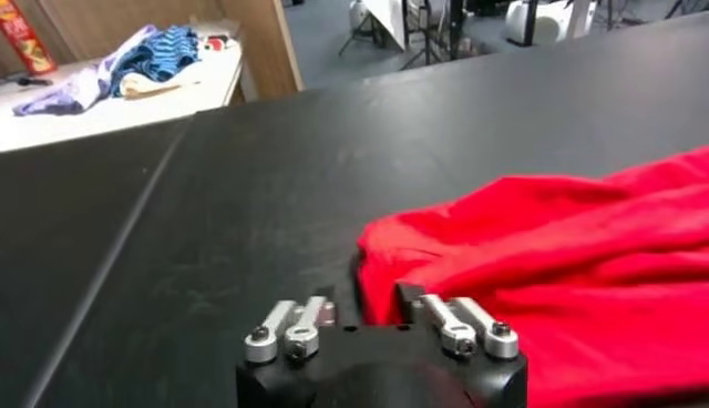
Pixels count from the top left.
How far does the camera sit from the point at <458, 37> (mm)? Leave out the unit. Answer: 2176
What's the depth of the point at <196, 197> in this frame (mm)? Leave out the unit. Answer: 424
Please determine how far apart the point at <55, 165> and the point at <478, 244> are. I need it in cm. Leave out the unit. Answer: 62.1
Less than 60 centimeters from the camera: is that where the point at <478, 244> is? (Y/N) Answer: Y
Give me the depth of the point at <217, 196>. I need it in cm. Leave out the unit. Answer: 41.9
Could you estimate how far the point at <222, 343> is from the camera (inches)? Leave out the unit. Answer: 10.6
